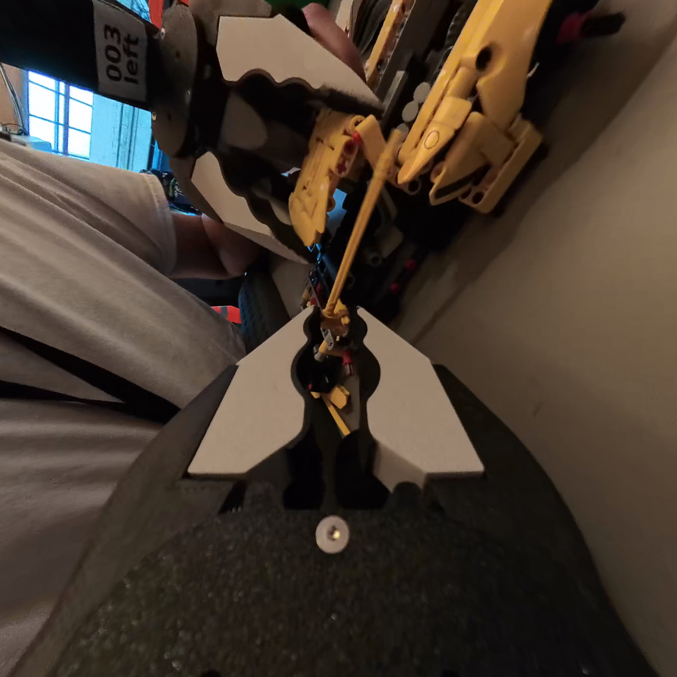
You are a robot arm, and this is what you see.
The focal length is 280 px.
Question: Which one is deeper in the image, the point at [127, 260] or the point at [383, 663]?
A) the point at [383, 663] B) the point at [127, 260]
Answer: B) the point at [127, 260]

Question: Range to the point at [182, 441]?
A) 70.4 cm B) 7.0 cm C) 32.6 cm D) 15.1 cm
Answer: B) 7.0 cm

Question: What's the camera depth reading for the point at [580, 442]?
A) 21.6 cm B) 8.7 cm C) 13.7 cm
Answer: B) 8.7 cm

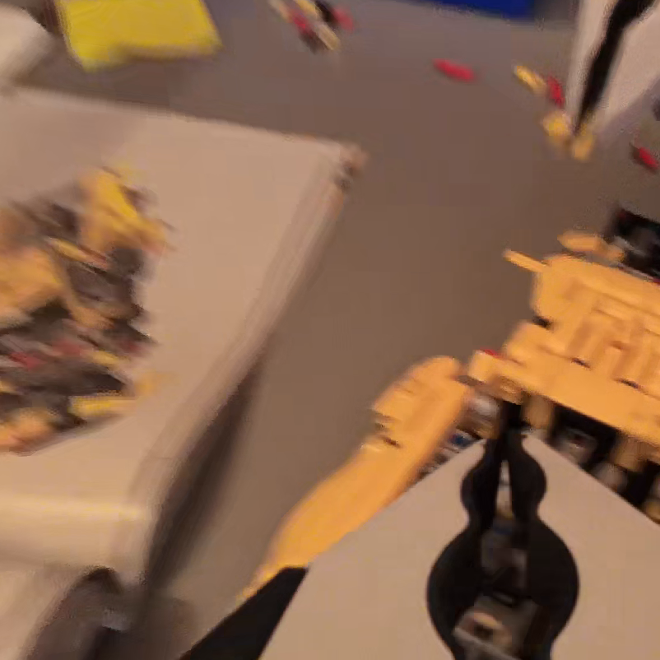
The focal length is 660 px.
Question: Which one is deeper in the image, the point at [234, 270] or the point at [207, 427]?
A) the point at [207, 427] B) the point at [234, 270]
Answer: B) the point at [234, 270]

Question: Range to the point at [38, 499]?
A) 23.6 cm B) 50.1 cm C) 11.2 cm
Answer: A) 23.6 cm

Question: What's the camera depth reading for the point at [656, 188]?
A) 116.9 cm B) 78.1 cm C) 52.1 cm D) 34.8 cm
Answer: D) 34.8 cm

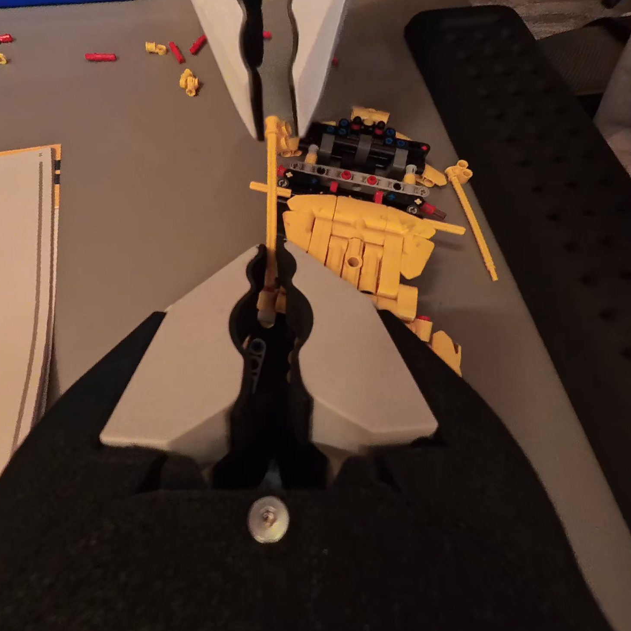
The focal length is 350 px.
Question: Which one is deeper in the image, the point at [121, 428] or the point at [436, 246]?
A) the point at [436, 246] B) the point at [121, 428]
Answer: A) the point at [436, 246]

Question: Range to the point at [152, 419]?
A) 6.7 cm B) 3.4 cm
Answer: A) 6.7 cm

Question: What's the camera depth reading for the point at [230, 112]?
A) 24.8 cm B) 44.7 cm
Answer: A) 24.8 cm

